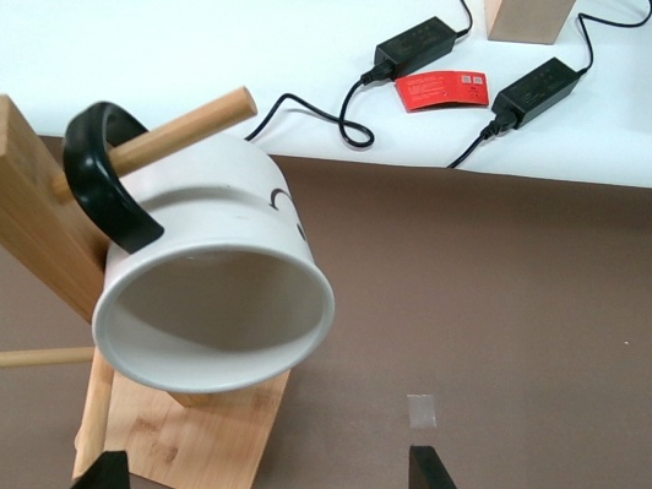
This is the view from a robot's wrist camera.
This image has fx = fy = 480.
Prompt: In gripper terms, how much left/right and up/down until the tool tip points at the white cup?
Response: 3.2cm to the left; 4.2cm up

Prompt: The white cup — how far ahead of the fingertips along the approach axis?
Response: about 8.4cm

